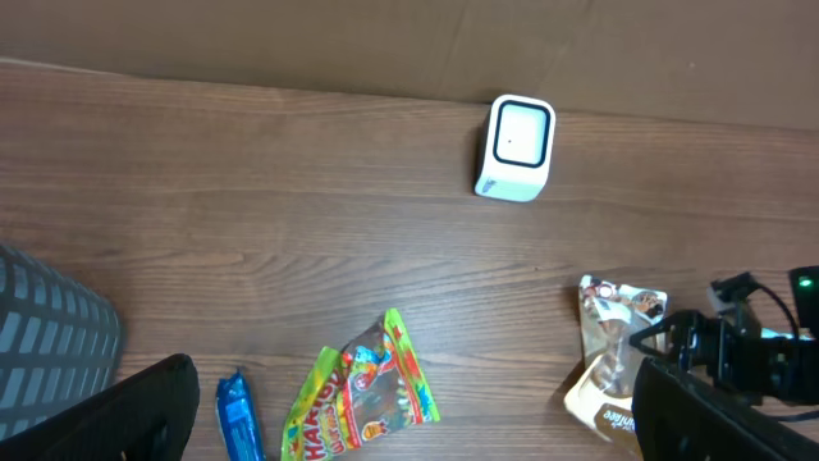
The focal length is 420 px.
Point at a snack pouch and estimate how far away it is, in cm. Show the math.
Position in the image: (365, 396)
Edges: (292, 408), (417, 363)
Apparent size = sqrt((417 - 292)^2 + (408 - 363)^2) = 133 px
Actual size: about 14.9 cm
Distance from the camera = focal length * actual size / apparent size = 420 * 14.9 / 133 = 47.1 cm
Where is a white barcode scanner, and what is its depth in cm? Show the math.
Position in the image: (516, 146)
Edges: (508, 200), (523, 96)
Apparent size = sqrt((523 - 508)^2 + (200 - 96)^2) = 105 px
Actual size: about 14.0 cm
Distance from the camera = focal length * actual size / apparent size = 420 * 14.0 / 105 = 56.0 cm
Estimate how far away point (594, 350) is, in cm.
53.4
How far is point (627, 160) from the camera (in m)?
0.657
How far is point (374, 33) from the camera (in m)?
0.532
